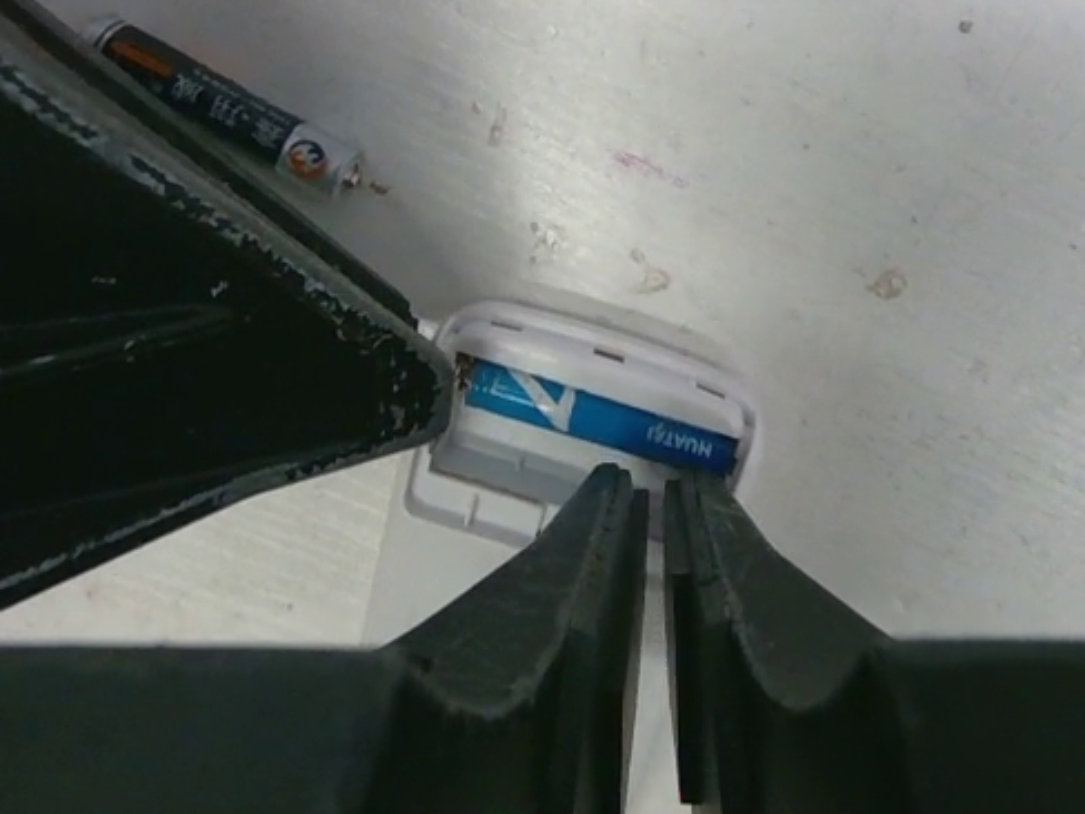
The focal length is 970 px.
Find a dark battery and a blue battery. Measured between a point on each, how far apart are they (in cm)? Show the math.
Dark battery: at (196, 92), depth: about 13.9 cm
Blue battery: at (510, 392), depth: about 14.8 cm
Gap in the image plane: about 6.2 cm
Depth gap = 14.8 - 13.9 = 0.9 cm
Straight-line distance = sqrt(gap in the image plane^2 + depth gap^2) = sqrt(6.2^2 + 0.9^2) = 6.3 cm
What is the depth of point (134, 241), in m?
0.095
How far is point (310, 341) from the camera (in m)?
0.112
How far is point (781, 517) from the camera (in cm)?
16.8
